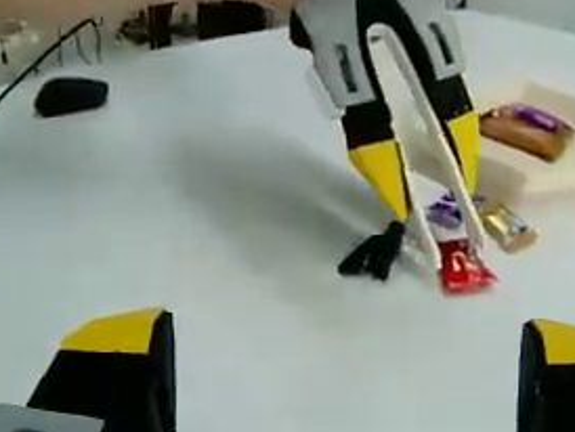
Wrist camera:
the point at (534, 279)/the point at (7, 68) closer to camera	point at (534, 279)
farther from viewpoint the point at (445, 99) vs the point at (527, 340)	point at (445, 99)
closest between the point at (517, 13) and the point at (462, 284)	point at (462, 284)
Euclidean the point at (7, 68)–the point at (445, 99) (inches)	149.5
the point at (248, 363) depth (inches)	7.7
